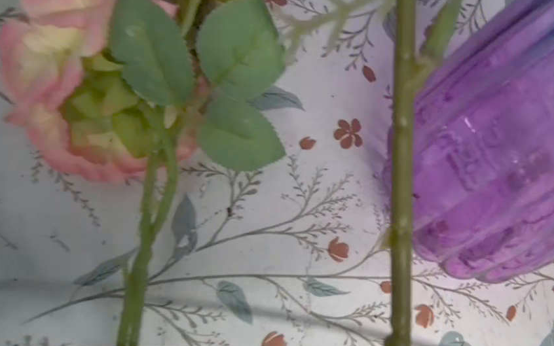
Operator: What's the distance to the spot at (470, 309) from the camera position in cm? Digits only.
Robot: 21.6
Operator: Camera distance of the spot at (478, 214) in cm? Digits only.
Robot: 15.6
Operator: How far is the spot at (372, 94) from me, looking through this camera in cm? Digits only.
Robot: 25.1
Operator: How far from the camera would you say the spot at (499, 286) is in cm? Digits only.
Robot: 22.0
Operator: what depth is the spot at (162, 327) at
Use cm. Digits only.
Robot: 21.2
